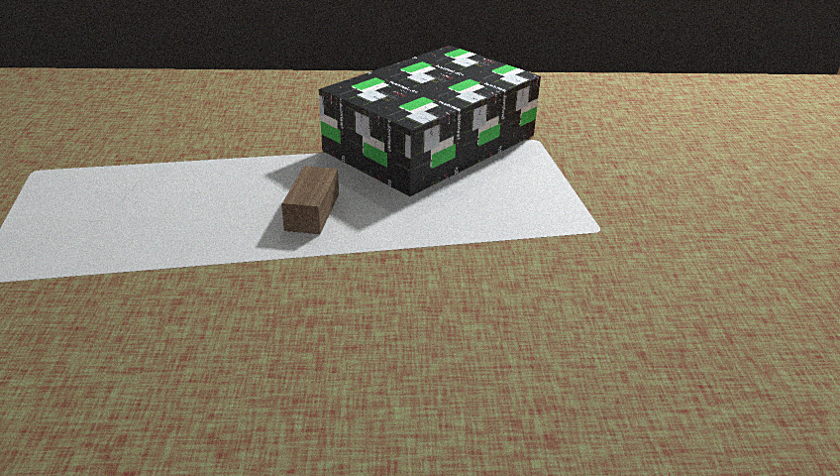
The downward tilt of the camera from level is 34°.
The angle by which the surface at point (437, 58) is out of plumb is 90°.
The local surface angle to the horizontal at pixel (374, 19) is 90°.
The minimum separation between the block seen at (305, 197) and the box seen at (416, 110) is 5 centimeters.
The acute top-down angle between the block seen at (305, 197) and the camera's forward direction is 7°.
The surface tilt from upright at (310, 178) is 90°.
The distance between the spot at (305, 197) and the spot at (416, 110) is 15 centimeters.
